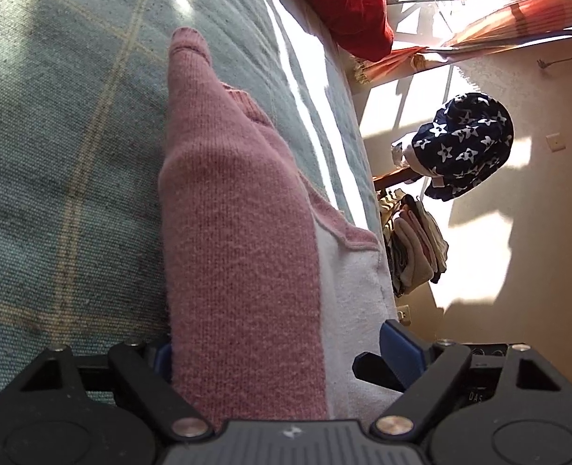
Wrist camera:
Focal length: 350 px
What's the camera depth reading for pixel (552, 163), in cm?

129.3

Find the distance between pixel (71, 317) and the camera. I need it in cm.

11.2

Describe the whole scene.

A pink fuzzy piece of fabric with a pale side lies on a blue-green quilted cover, with the dark parts of a gripper along the bottom edge. Beyond it are a dark item with white stars, a stack of folded fabrics and a sunlit beige wall. Some red and orange fabric is visible at the top.

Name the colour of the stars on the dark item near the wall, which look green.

They are white, not green.

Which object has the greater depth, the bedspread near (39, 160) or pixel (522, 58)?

pixel (522, 58)

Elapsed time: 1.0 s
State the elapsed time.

The elapsed time is 1.0 s.

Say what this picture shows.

It shows a close view of a pink fuzzy cloth item lying on a blue-green quilted cover in a sunlit room.

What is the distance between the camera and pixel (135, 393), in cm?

7.1

